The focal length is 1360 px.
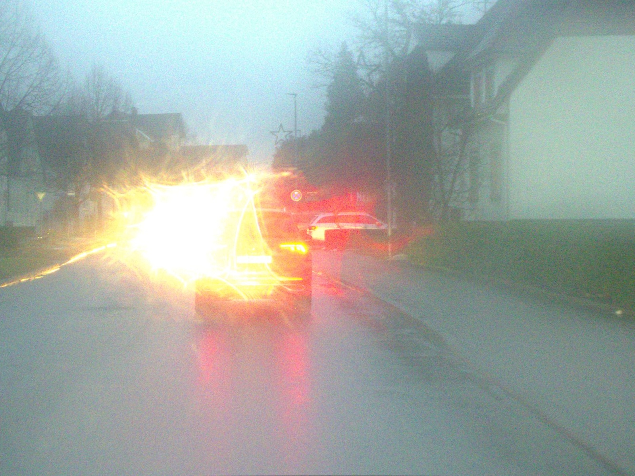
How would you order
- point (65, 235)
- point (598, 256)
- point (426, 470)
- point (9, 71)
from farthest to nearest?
1. point (65, 235)
2. point (9, 71)
3. point (598, 256)
4. point (426, 470)

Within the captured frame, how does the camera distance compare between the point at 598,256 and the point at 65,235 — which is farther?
the point at 65,235

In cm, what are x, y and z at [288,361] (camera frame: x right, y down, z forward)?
(-43, 180, 2000)

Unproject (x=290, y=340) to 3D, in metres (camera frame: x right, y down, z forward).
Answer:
(-0.40, 1.50, 20.02)

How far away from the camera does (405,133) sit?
1672 inches

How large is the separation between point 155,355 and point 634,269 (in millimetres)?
6639

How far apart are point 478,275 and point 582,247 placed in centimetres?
858

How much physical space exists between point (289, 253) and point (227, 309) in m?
1.23

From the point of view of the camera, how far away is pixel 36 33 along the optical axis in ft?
168

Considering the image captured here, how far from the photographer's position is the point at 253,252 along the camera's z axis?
20.0 meters

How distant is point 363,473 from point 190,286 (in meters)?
11.9

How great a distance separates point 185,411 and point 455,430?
85.2 inches

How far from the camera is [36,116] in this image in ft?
166

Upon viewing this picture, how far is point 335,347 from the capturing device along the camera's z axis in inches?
638

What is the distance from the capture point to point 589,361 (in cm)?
1331

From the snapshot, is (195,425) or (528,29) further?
(528,29)

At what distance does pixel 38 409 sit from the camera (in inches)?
419

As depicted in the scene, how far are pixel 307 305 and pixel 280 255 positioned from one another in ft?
2.71

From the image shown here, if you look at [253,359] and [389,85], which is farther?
[389,85]

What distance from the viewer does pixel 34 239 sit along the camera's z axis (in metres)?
51.9

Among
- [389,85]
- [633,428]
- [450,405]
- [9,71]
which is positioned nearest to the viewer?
[633,428]

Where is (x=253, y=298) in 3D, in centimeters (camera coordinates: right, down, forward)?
(-93, 88, 1990)

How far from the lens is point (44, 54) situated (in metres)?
51.1
